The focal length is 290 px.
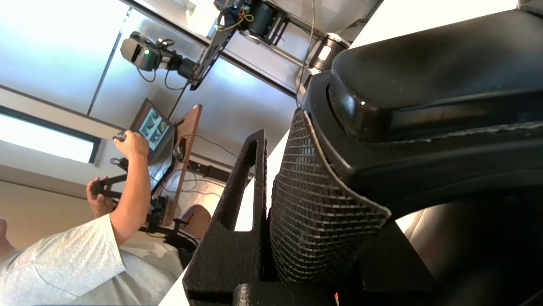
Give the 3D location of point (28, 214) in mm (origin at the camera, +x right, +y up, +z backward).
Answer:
(-1947, -494, -2303)

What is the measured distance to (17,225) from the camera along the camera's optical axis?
218.5cm

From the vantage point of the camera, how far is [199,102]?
1.596 meters

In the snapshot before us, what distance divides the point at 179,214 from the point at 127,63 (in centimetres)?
77.5

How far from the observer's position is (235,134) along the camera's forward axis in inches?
70.35

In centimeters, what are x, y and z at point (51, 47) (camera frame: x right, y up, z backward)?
(-98.1, 47.0, -128.9)

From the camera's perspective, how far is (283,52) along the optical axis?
48.51 inches

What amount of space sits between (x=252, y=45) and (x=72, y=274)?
125.3 cm

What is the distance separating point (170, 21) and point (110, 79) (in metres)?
0.411

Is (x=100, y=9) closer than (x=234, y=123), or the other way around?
(x=100, y=9)

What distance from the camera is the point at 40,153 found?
2.874m

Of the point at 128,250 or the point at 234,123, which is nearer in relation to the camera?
the point at 128,250

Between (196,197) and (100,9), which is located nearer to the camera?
(100,9)

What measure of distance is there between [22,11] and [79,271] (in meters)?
1.109

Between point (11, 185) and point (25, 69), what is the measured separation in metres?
1.687

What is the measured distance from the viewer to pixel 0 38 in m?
1.217

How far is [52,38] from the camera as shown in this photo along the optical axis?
1272 millimetres

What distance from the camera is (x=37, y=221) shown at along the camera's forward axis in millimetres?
2294

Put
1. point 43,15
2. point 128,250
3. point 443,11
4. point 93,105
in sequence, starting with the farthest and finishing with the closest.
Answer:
point 93,105, point 43,15, point 128,250, point 443,11

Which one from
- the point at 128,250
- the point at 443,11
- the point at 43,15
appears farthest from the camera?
the point at 43,15

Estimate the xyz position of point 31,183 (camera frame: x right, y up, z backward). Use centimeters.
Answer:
(-213.5, -26.8, -255.8)

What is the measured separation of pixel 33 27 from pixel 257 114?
3.645ft

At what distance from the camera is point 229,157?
5.897 feet
